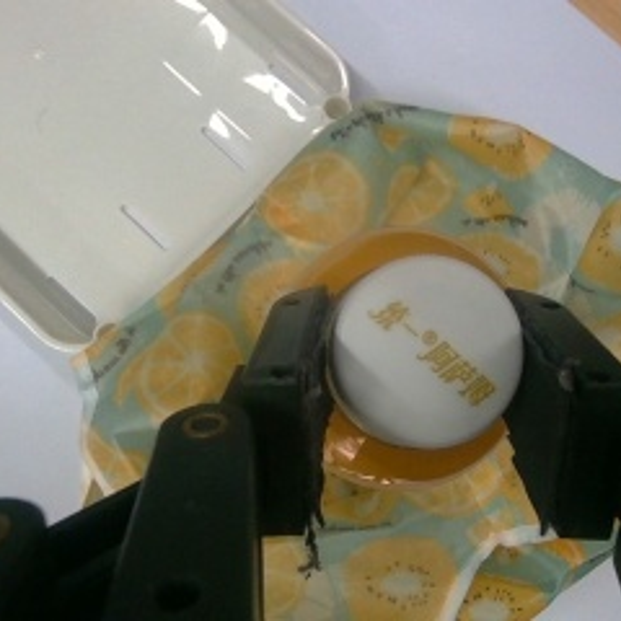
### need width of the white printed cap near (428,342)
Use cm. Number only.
3.1

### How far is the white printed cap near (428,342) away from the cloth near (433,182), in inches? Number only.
8.1

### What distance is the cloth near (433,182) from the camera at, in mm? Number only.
284

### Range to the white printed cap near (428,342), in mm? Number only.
91

